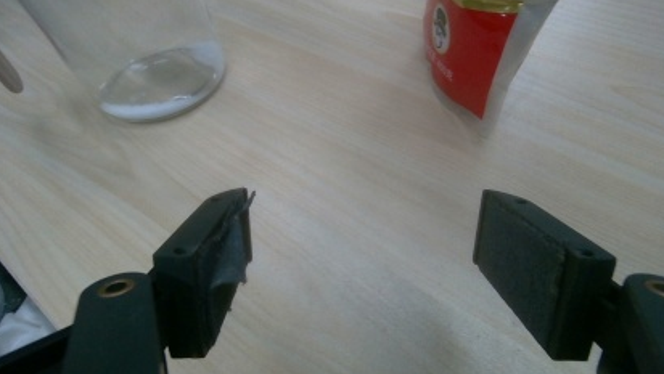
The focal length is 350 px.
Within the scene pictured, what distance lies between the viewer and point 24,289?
145 millimetres

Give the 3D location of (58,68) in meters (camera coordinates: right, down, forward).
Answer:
(-0.190, -0.083, 0.240)

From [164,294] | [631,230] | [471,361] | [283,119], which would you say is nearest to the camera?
[164,294]

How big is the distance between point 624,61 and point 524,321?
0.204m

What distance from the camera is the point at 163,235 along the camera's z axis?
0.156m

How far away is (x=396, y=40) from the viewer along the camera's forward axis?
0.750 ft

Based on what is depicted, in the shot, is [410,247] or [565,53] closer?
[410,247]

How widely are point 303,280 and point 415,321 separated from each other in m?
0.045

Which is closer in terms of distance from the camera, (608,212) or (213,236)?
(213,236)

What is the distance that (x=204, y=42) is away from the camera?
0.221 meters

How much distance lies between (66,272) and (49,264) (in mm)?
11

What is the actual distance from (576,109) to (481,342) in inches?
5.39

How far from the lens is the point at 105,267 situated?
0.148m

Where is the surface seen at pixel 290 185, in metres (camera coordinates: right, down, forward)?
(-0.020, -0.001, 0.167)

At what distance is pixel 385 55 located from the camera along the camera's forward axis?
0.220 meters

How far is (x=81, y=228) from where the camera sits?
0.161 meters

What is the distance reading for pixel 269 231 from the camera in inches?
6.02

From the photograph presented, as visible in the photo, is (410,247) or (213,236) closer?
(213,236)

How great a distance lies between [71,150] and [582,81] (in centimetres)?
28.8

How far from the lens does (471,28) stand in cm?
14.3

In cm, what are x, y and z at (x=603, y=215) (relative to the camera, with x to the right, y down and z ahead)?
(11.5, 1.2, 14.7)

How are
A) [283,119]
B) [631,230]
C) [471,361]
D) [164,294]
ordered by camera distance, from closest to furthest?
[164,294], [471,361], [631,230], [283,119]

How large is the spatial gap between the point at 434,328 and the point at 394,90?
130mm
